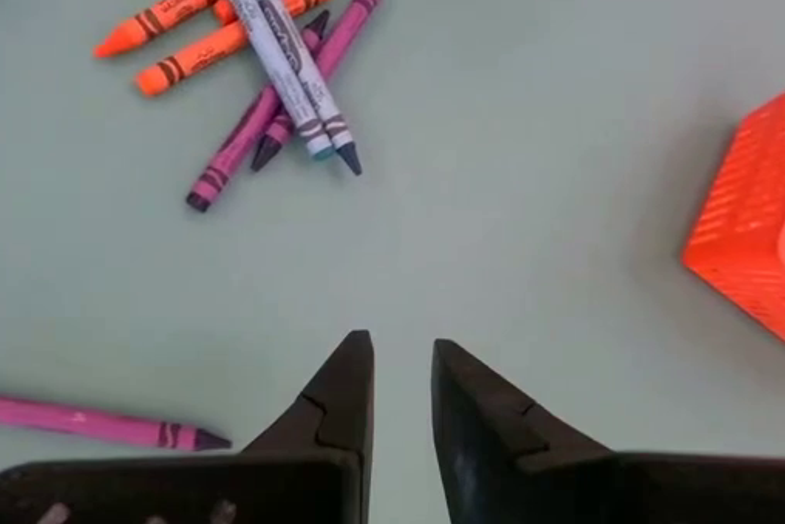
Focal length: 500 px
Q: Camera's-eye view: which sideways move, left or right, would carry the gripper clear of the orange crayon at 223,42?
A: Right
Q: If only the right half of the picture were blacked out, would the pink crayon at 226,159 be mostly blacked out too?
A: No
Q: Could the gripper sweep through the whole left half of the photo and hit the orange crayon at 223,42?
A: Yes
